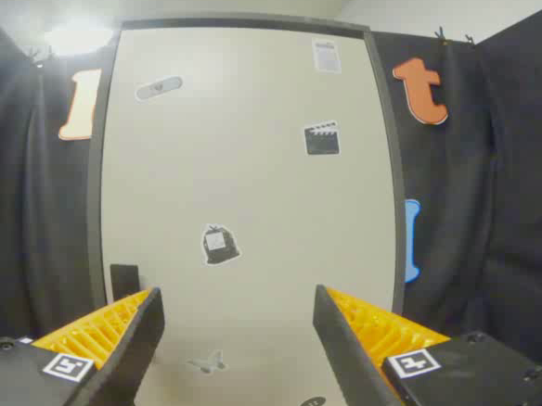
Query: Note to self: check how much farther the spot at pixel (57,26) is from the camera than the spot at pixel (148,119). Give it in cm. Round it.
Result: 117
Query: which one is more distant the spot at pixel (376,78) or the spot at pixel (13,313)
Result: spot at pixel (13,313)
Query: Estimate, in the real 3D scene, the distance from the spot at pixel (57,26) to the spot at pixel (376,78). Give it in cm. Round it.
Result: 244
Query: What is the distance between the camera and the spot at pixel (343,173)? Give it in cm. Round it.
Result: 33
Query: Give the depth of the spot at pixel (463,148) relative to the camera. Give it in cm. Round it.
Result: 82
